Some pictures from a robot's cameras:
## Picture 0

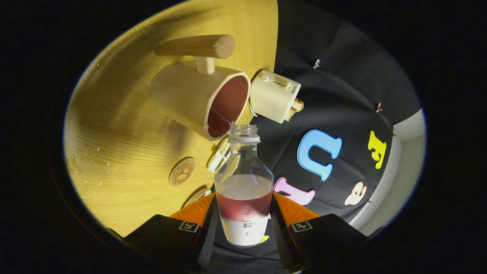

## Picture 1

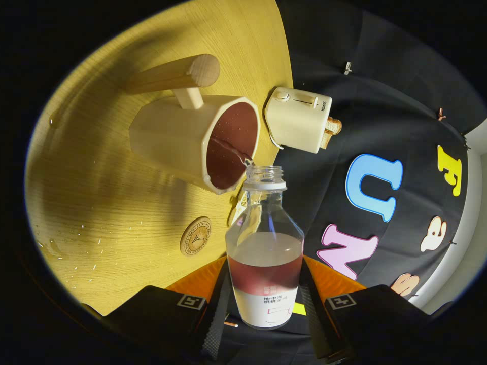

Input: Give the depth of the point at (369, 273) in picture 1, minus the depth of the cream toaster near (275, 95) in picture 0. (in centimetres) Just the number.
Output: 13.4
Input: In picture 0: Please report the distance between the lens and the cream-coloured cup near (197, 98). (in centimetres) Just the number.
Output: 8.3
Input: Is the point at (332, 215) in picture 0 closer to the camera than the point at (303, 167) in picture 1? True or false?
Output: true
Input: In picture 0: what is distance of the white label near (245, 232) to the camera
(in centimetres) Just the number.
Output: 10.3
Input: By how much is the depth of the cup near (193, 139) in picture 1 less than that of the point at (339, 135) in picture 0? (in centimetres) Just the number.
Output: 63.4
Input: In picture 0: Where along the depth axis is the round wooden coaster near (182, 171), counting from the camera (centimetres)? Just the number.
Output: 25.0
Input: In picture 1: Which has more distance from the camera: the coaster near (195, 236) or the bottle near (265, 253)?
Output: coaster
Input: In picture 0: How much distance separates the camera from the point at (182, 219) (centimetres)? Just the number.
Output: 7.3
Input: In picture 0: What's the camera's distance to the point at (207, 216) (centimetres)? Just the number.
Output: 8.5
